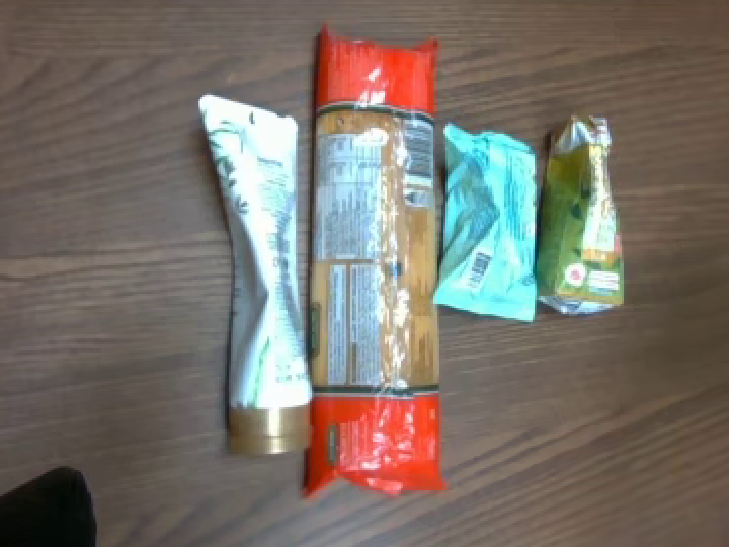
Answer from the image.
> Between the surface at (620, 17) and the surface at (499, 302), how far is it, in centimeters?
26.9 centimeters.
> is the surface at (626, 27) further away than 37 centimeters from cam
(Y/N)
Y.
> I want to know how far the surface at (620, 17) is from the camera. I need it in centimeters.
52.2 centimeters.
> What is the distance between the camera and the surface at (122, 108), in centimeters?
43.2 centimeters.
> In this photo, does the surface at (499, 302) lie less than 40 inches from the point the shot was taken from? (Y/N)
Y.
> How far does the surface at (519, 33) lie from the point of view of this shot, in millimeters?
500 millimeters.
